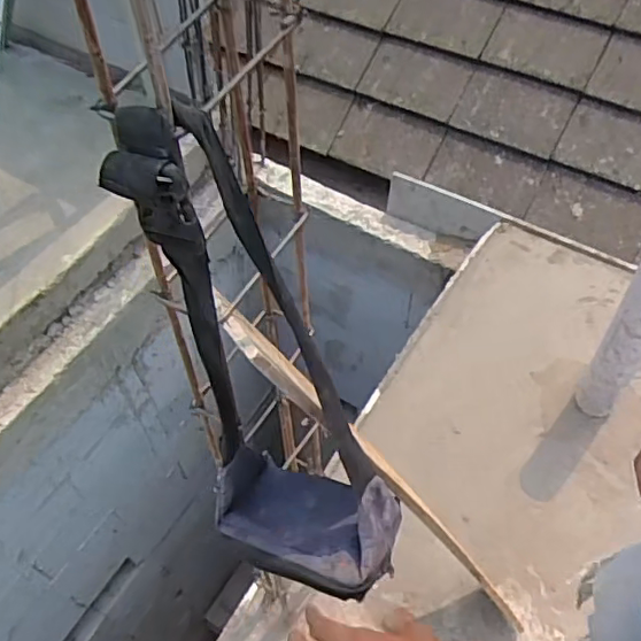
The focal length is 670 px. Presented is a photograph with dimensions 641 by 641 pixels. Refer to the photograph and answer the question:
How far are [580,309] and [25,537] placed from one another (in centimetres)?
159.9

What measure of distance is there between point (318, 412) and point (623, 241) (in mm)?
1781

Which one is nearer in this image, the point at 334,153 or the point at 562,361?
the point at 562,361

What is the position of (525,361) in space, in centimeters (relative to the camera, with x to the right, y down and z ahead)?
(47.4, 9.4, 153.9)

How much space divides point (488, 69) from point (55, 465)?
1.828 meters

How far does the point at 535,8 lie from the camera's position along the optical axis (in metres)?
2.195

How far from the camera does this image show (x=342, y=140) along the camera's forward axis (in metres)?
2.343

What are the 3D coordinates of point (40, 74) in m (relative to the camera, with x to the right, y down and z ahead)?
(-0.869, -0.766, 2.069)

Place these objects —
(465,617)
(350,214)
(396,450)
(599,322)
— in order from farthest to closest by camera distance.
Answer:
1. (350,214)
2. (599,322)
3. (396,450)
4. (465,617)

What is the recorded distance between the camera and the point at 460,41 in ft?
7.376

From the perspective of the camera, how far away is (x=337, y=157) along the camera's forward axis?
7.817 ft

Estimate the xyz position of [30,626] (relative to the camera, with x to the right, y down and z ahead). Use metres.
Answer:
(-0.906, 0.956, 2.080)

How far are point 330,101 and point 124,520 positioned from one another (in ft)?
5.326

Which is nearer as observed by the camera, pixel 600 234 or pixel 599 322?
pixel 599 322

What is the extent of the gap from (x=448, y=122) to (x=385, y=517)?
1836 mm

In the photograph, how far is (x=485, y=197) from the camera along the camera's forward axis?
7.269 ft

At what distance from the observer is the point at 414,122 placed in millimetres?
2268

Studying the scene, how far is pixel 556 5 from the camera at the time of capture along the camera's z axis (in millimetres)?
2178

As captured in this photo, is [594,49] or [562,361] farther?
[594,49]

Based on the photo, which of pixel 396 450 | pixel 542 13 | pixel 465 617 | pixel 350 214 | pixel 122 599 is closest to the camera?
pixel 465 617

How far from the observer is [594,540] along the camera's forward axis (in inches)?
52.00

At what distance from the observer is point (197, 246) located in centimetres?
43.9

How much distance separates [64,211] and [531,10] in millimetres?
1613
